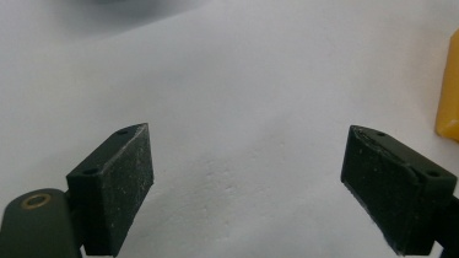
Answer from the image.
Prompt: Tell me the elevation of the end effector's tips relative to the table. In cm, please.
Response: About 3.4 cm

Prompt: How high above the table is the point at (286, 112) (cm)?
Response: About 0.0 cm

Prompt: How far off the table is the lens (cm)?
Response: About 13.4 cm

